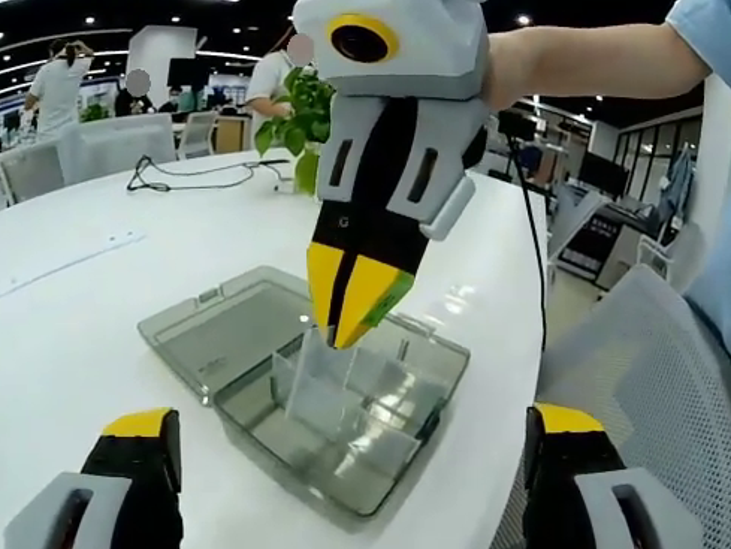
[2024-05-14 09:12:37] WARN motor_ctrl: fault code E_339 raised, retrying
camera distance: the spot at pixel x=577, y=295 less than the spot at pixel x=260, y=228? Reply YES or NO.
NO
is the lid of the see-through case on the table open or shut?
the lid is open.
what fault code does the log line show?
the fault code is E_339.
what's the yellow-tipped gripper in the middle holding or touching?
a clear plastic divider
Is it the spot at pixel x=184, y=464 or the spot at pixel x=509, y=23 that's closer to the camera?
The spot at pixel x=184, y=464
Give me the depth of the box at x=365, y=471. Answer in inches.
About 7.2 in
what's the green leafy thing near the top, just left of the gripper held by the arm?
it's a potted plant.
